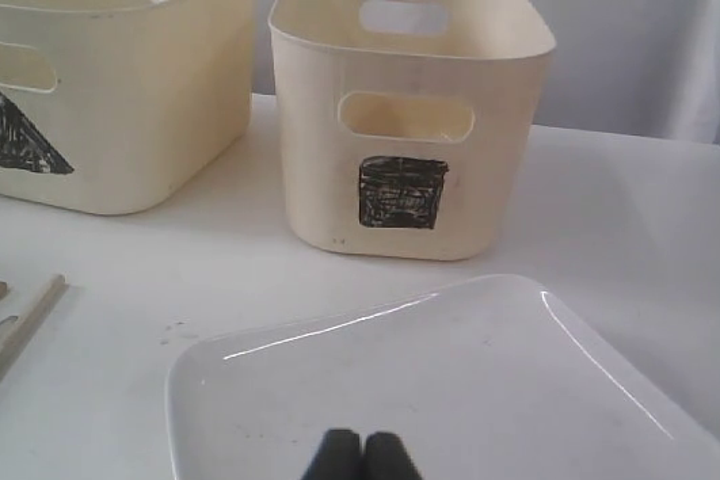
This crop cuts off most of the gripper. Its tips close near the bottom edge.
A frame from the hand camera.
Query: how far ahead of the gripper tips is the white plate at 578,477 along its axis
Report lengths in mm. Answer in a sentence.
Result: Only counting the approach direction, the white plate at 578,477 is forward of the fingertip plane by 167 millimeters.
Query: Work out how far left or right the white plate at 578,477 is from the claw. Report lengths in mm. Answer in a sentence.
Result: Measured sideways from the fingers, the position of the white plate at 578,477 is 105 millimeters to the right.
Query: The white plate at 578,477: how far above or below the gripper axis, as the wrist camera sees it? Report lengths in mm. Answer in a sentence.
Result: In the wrist camera image, the vertical offset of the white plate at 578,477 from the gripper's pointing line is 119 millimeters down.
